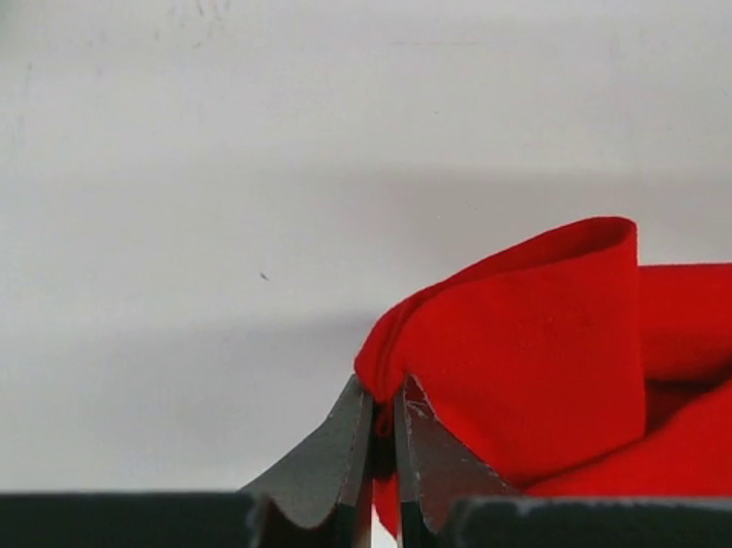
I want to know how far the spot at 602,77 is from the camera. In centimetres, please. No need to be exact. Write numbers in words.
Forty-nine centimetres.
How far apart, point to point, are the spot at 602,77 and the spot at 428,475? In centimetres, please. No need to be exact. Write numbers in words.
Forty-eight centimetres.
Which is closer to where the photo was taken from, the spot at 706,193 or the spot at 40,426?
The spot at 40,426.
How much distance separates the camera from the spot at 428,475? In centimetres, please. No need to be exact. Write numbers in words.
Eight centimetres.
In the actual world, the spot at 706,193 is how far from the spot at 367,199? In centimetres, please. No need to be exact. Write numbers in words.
Twenty-eight centimetres.
